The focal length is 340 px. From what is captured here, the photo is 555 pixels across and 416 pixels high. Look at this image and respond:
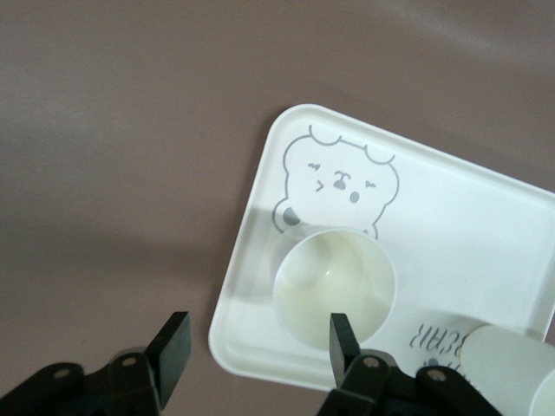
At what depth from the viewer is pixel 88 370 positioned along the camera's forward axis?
0.835ft

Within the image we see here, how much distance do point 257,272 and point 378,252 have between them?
0.306 ft

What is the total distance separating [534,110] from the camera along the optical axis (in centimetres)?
29.9

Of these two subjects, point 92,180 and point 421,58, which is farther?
point 421,58

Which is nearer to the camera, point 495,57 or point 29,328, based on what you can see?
point 29,328

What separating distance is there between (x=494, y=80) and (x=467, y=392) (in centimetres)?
28.7

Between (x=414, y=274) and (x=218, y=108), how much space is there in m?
0.214

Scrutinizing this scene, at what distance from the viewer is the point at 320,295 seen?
0.269 m

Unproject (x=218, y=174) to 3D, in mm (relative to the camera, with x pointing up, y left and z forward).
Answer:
(29, 47, 258)

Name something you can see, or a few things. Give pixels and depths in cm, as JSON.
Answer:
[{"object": "tray", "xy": [450, 235], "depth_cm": 29.5}]

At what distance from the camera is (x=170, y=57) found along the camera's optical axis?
0.805 feet

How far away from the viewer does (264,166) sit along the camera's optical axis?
25.7cm

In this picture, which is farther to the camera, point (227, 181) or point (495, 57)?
point (495, 57)

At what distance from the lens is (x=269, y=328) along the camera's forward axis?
27.0 cm

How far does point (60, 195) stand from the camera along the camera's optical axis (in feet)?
0.790

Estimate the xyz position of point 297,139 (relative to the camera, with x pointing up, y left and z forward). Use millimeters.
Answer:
(55, -14, 259)

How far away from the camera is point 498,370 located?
0.872 ft

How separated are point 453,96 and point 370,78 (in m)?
0.076
